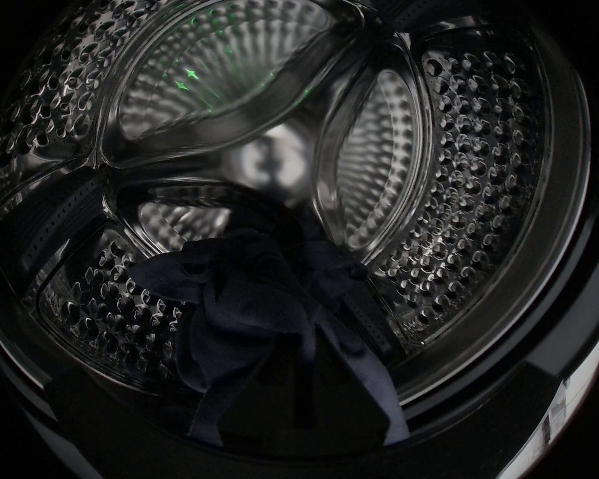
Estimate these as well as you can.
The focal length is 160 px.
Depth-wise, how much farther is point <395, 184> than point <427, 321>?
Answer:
~0.10 m.
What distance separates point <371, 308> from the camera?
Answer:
~0.22 m.
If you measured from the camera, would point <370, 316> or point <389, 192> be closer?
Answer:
Point <370, 316>.
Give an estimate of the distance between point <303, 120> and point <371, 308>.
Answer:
~0.25 m.
